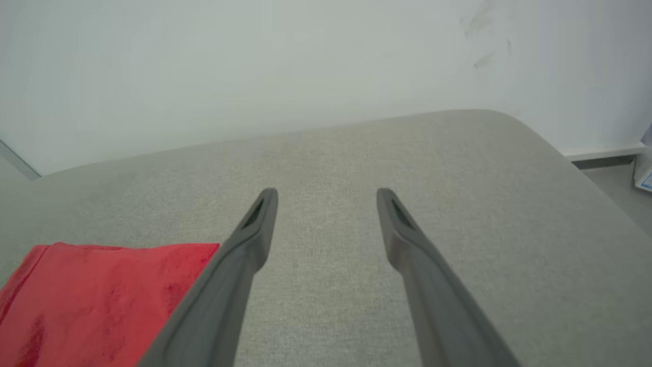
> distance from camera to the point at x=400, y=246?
3.1 inches
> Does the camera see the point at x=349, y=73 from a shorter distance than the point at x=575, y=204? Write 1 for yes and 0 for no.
0
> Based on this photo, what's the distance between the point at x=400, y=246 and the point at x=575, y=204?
11.9 inches
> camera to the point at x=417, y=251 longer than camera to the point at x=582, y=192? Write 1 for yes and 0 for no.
0
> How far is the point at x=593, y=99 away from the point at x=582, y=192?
20.5 inches
